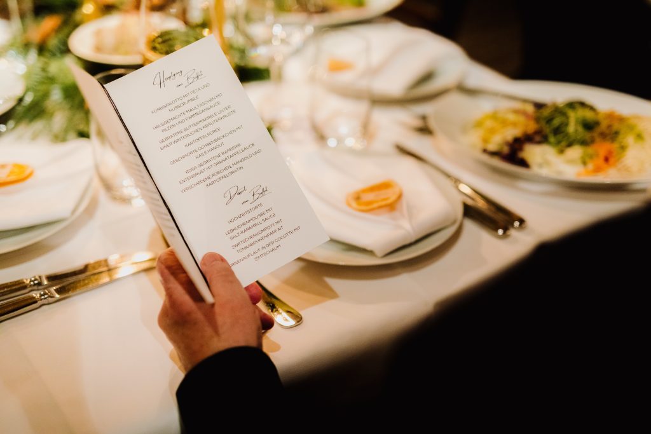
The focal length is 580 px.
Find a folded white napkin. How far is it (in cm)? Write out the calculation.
Pixel: (376, 223)
Endpoints: (290, 166), (450, 223)
Apparent span = sqrt((450 - 290)^2 + (223 - 166)^2) = 170 px
Actual span ≈ 17.9 cm
Depth = focal length * actual span / apparent span = 580 * 17.9 / 170 = 61.1 cm
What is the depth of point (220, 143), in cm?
44.6
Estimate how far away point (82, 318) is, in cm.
51.5
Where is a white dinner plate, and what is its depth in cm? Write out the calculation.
Pixel: (418, 90)
Endpoints: (285, 65), (468, 64)
Apparent span = sqrt((468 - 285)^2 + (65 - 64)^2) = 183 px
Actual span ≈ 30.2 cm
Depth = focal length * actual span / apparent span = 580 * 30.2 / 183 = 95.7 cm
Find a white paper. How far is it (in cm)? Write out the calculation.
Pixel: (208, 163)
Endpoints: (142, 68), (278, 267)
Apparent span = sqrt((278 - 142)^2 + (267 - 68)^2) = 241 px
Actual span ≈ 18.6 cm
Depth = focal length * actual span / apparent span = 580 * 18.6 / 241 = 44.8 cm
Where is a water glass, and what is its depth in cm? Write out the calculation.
Pixel: (111, 157)
Endpoints: (101, 73), (119, 200)
Apparent span = sqrt((119 - 101)^2 + (200 - 73)^2) = 128 px
Actual span ≈ 14.9 cm
Depth = focal length * actual span / apparent span = 580 * 14.9 / 128 = 67.5 cm
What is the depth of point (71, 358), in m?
0.484
